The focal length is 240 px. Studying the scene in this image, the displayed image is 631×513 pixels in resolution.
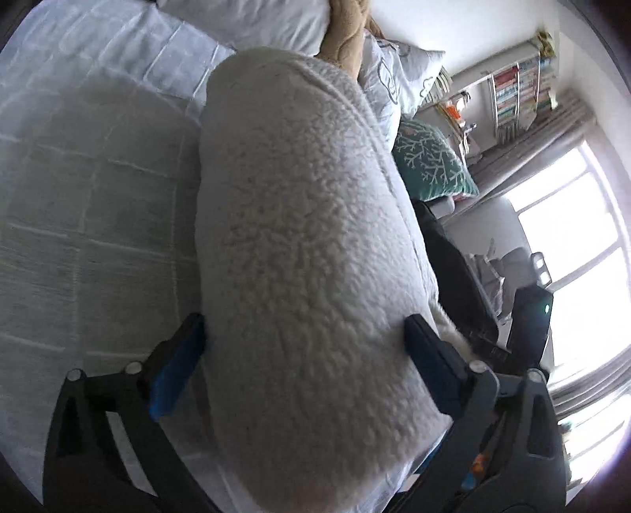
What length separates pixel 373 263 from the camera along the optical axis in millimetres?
101

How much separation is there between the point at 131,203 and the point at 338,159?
0.424ft

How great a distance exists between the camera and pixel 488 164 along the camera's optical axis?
5.416ft

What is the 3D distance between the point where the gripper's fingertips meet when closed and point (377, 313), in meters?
0.049

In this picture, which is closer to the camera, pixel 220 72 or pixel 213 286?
pixel 213 286

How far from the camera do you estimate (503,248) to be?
1652mm

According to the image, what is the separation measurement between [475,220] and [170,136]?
236.9 centimetres

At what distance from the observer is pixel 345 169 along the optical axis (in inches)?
4.45

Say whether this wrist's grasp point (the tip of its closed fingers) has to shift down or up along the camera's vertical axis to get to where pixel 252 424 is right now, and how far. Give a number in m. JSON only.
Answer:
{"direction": "down", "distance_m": 0.032}

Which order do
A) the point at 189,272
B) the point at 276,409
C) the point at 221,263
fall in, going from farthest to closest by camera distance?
1. the point at 189,272
2. the point at 221,263
3. the point at 276,409

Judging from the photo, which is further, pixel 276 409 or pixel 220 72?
pixel 220 72

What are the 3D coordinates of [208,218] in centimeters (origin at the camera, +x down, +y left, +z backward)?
(-1.8, 5.0, -11.4)

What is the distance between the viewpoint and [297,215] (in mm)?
99

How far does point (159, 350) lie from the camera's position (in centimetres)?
7.5

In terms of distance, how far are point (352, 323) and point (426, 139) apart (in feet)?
3.078

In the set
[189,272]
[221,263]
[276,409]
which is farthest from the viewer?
[189,272]

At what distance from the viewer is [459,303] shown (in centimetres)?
30.4

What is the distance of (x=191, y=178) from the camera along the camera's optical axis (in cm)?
17.0

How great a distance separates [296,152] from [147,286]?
10.9cm

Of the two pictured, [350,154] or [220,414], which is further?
[350,154]

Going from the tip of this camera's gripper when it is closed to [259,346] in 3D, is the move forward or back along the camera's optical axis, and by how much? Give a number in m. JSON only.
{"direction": "back", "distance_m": 0.046}

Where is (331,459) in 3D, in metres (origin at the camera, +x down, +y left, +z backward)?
(0.075, -0.009, -0.063)

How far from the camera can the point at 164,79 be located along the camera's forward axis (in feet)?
0.557

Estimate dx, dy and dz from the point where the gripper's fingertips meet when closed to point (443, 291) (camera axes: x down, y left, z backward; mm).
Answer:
(25, -213, -204)

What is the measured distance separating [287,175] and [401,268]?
0.229 feet

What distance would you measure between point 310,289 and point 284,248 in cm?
1.9

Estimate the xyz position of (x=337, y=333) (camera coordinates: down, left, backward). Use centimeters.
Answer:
(2.9, -1.1, -8.4)
